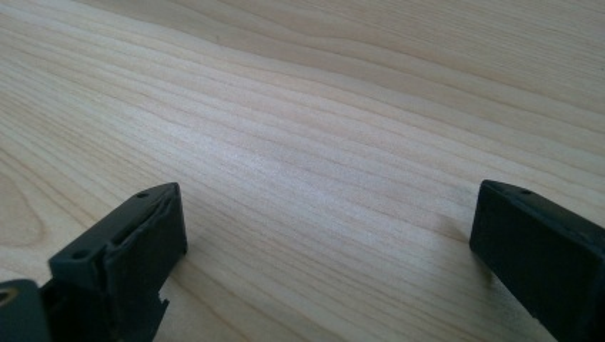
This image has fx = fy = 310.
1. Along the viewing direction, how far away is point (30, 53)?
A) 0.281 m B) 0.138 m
B
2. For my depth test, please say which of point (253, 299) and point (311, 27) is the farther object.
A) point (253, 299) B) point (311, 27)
B
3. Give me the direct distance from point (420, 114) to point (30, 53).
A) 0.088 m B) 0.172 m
B
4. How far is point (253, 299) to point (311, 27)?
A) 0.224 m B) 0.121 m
B
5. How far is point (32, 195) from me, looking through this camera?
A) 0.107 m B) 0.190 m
A
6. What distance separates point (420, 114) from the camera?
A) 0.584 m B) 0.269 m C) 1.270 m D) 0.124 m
D
